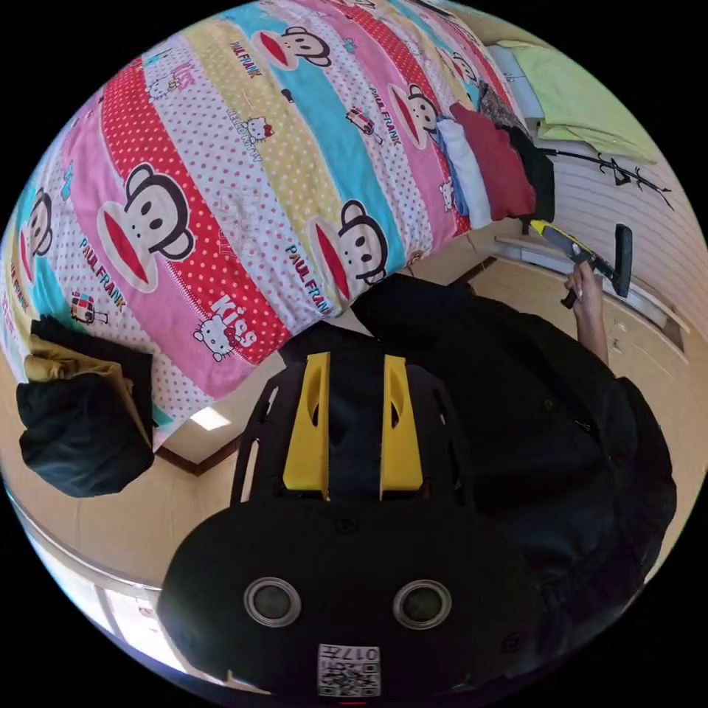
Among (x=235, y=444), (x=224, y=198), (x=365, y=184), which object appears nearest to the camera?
(x=224, y=198)

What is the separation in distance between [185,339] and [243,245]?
227mm

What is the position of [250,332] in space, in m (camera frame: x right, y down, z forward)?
(-0.235, -0.061, 0.416)

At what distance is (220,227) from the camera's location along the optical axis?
292mm

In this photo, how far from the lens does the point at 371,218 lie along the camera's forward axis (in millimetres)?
433

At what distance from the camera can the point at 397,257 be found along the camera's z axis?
0.51m

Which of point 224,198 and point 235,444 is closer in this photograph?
point 224,198

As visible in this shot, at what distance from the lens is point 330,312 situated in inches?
20.13

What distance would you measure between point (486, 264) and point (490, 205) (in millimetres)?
1581

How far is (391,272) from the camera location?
54.1cm

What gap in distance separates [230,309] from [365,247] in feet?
1.11

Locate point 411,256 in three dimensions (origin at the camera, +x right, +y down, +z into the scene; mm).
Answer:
(152, -296, 538)

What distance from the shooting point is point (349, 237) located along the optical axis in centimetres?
43.2

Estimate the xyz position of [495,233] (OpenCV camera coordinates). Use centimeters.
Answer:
(149.9, -138.1, 171.5)

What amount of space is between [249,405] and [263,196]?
1309 mm

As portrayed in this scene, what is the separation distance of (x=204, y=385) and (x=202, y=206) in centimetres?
38.5

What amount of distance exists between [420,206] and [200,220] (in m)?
0.54

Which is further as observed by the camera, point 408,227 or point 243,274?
point 408,227

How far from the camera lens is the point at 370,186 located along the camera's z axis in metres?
0.40

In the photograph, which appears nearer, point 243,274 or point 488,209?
point 243,274

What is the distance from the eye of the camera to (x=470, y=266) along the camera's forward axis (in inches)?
69.14

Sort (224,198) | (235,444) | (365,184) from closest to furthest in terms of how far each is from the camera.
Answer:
(224,198) < (365,184) < (235,444)

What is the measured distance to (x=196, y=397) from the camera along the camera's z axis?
40.8cm
